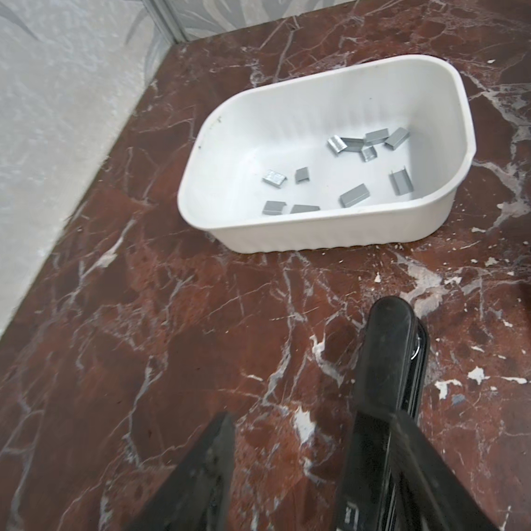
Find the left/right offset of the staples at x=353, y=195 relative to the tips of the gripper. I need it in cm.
right by 4.3
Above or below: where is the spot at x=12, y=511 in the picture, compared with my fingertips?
below
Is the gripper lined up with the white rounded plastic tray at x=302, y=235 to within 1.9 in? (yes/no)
yes
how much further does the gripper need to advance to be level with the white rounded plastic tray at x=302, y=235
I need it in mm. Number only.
176
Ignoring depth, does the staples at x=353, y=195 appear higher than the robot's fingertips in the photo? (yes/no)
yes
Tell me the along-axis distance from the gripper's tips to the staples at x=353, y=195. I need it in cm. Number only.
22.7
